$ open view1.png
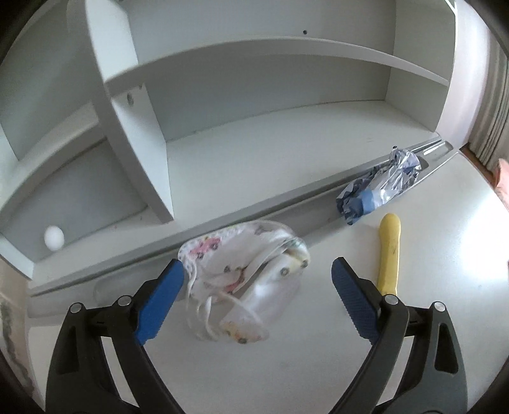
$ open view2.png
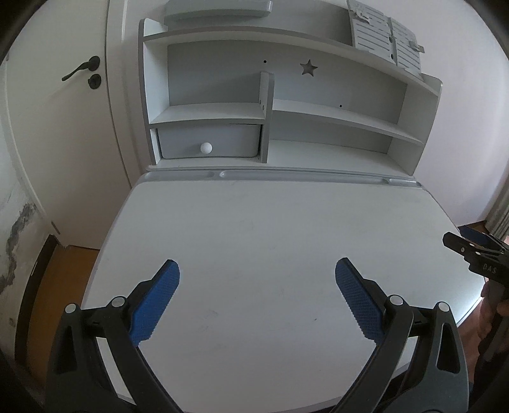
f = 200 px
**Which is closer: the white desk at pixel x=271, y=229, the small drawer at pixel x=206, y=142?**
Pretty sure it's the white desk.

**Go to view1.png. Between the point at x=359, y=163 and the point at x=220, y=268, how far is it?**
Close to 18.6 centimetres.

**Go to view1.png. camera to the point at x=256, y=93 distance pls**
Depth: 24.1 centimetres.

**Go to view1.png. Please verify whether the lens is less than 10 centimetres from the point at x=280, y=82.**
No

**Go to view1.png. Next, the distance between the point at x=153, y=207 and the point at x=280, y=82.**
About 23.8 centimetres apart.

